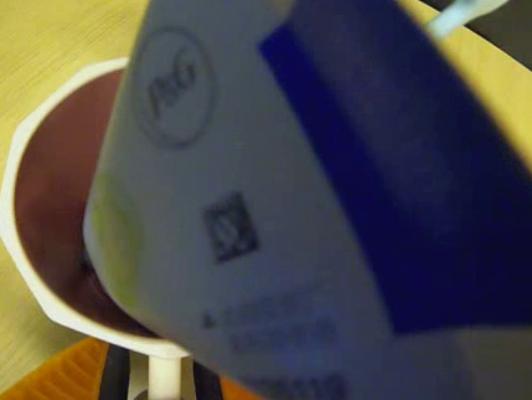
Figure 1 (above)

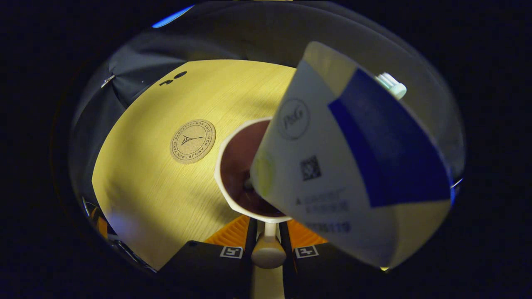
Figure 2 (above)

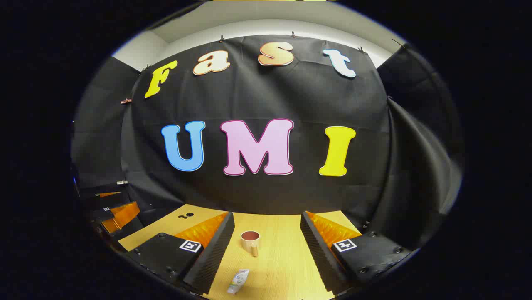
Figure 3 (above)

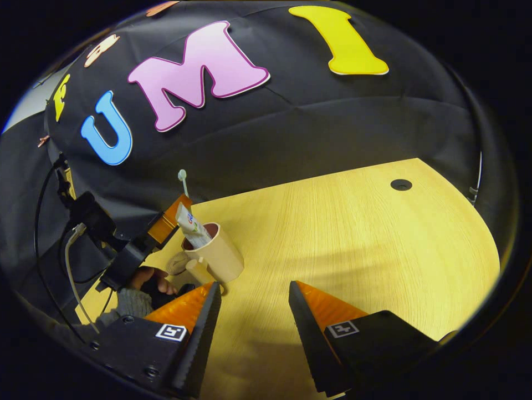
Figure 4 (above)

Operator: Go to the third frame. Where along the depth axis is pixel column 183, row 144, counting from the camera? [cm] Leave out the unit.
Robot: 65.3
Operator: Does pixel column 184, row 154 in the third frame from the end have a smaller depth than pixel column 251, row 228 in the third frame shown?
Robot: yes
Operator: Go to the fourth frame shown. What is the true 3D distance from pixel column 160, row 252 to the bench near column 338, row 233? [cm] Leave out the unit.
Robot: 49.0
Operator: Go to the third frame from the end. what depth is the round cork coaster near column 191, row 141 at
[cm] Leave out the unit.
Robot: 20.1
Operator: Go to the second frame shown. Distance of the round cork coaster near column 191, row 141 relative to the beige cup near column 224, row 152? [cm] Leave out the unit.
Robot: 15.7
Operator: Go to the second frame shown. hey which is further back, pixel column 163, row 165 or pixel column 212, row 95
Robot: pixel column 212, row 95
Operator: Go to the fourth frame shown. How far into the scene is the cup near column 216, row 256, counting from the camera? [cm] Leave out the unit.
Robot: 25.5
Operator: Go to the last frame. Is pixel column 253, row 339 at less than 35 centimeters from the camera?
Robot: yes
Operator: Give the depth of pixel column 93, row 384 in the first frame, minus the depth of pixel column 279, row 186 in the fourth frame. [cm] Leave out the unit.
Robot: -45.2
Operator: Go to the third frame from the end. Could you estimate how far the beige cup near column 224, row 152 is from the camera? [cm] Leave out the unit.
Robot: 8.1
